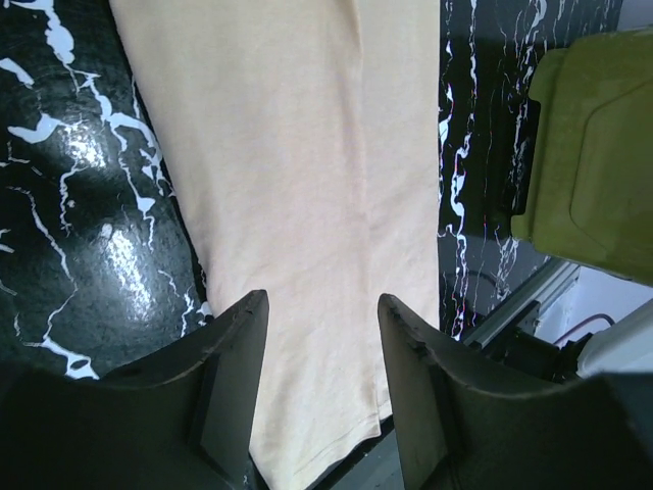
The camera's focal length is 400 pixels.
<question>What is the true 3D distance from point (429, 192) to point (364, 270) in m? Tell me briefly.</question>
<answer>Roughly 0.091 meters in a straight line.</answer>
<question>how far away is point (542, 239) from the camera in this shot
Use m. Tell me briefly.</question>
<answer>Point (542, 239) sits about 0.444 meters away.</answer>
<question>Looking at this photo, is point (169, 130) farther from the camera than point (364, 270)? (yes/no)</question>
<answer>No</answer>
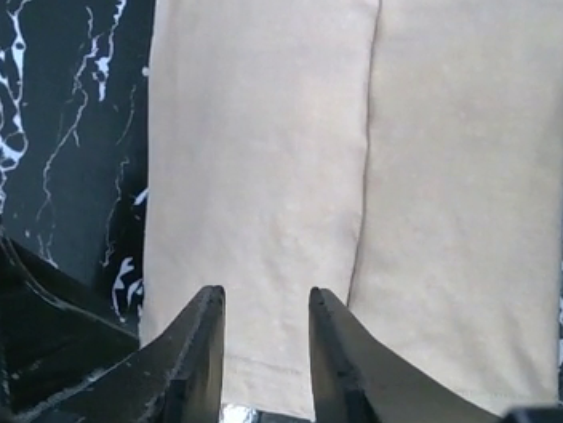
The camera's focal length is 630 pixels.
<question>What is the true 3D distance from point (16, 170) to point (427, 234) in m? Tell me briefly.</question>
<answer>Roughly 0.264 meters in a straight line.</answer>
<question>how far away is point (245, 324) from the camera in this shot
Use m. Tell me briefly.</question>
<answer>Point (245, 324) sits about 0.348 meters away.</answer>
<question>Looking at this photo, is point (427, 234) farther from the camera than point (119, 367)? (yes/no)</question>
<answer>Yes</answer>
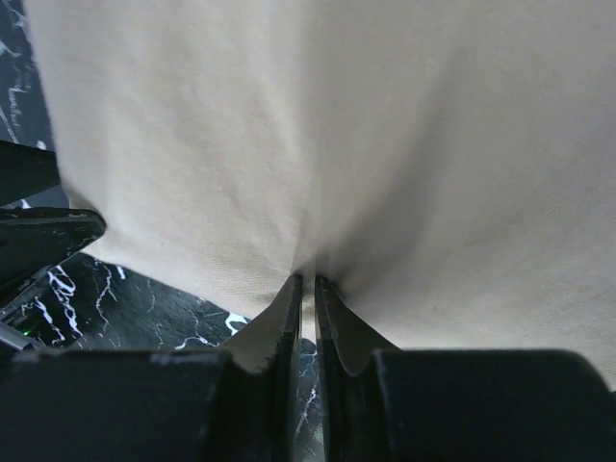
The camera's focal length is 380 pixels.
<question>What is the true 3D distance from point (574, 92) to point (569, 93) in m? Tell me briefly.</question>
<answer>Roughly 0.001 meters in a straight line.</answer>
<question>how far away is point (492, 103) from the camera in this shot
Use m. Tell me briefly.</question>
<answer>Point (492, 103) sits about 0.100 meters away.</answer>
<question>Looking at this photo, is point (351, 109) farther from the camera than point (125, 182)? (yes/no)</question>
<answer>No</answer>
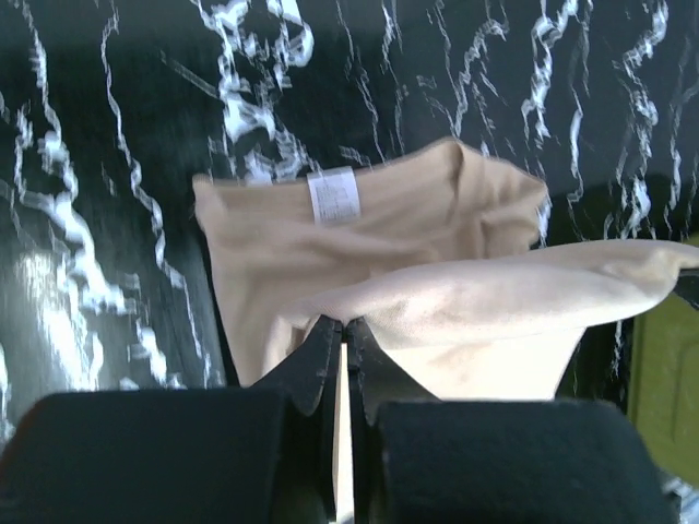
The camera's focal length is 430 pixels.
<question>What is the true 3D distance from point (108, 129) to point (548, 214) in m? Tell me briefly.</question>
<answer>Roughly 0.313 meters in a straight line.</answer>
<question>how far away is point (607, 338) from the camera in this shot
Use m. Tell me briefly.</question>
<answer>Point (607, 338) sits about 0.420 meters away.</answer>
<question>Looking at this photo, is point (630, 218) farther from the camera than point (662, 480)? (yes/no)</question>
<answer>No</answer>
